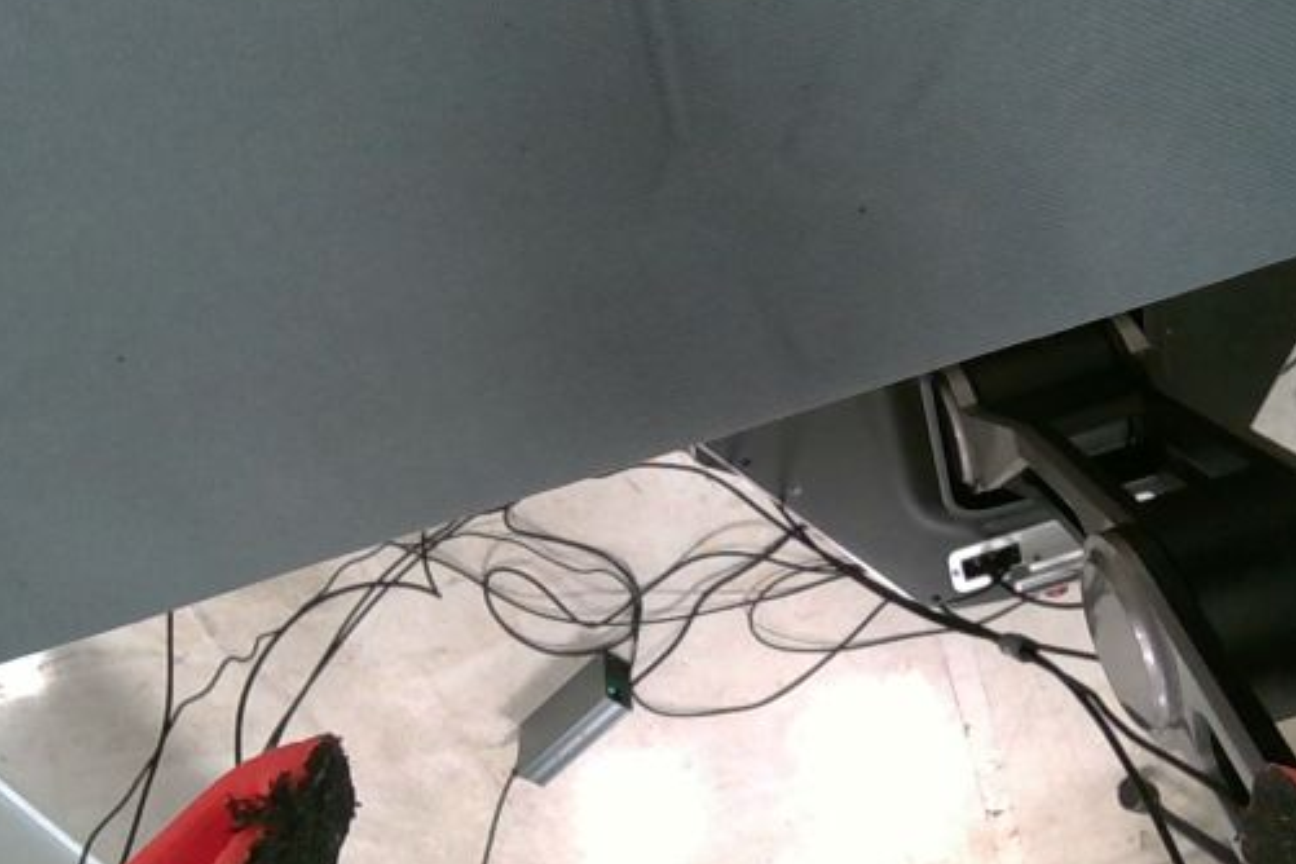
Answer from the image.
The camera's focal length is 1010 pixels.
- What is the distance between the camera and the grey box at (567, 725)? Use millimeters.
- 1438 mm
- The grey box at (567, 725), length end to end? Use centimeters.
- 23.7 cm
